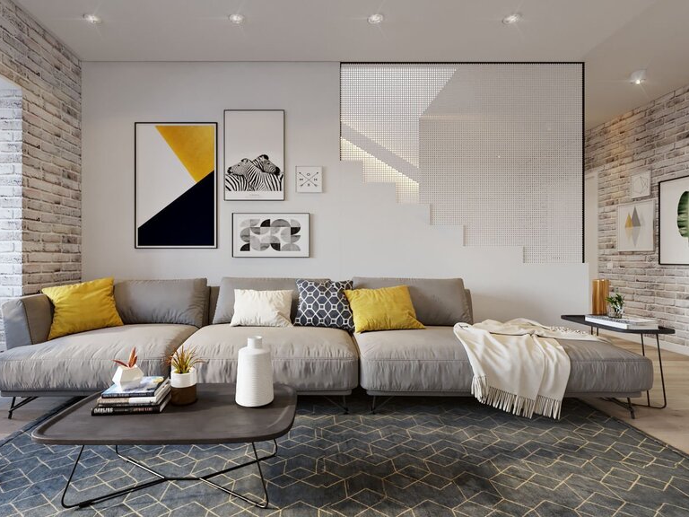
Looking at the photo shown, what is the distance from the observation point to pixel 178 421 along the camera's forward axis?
5.15 ft

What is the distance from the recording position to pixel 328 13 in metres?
2.99

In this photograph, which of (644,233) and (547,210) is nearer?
(547,210)

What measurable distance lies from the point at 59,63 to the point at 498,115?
13.1 feet

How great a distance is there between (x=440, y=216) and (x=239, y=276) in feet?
6.57

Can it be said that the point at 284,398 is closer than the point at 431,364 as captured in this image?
Yes

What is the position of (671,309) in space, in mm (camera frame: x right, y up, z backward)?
(3643, -569, -4799)

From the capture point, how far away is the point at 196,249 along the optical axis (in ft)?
12.0

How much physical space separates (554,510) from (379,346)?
1.21 meters

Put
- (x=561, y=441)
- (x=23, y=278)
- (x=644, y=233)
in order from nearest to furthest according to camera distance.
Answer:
1. (x=561, y=441)
2. (x=23, y=278)
3. (x=644, y=233)

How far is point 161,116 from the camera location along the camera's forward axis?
3613mm

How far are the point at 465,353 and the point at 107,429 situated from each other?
6.73 feet

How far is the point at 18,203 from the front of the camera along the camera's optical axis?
2.80 meters

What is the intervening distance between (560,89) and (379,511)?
13.1 ft

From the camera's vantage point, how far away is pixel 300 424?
2.40m

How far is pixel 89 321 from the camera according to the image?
2783mm

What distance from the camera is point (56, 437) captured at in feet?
4.51

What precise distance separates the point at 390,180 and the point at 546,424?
2310mm

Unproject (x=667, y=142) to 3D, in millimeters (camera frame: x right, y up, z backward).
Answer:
(3637, 1323, -4853)

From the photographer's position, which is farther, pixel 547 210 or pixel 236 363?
pixel 547 210

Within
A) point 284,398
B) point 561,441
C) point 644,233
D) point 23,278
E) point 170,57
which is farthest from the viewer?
point 644,233

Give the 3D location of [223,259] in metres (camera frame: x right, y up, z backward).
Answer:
(-1.16, -0.01, -3.68)

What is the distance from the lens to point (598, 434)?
246 centimetres
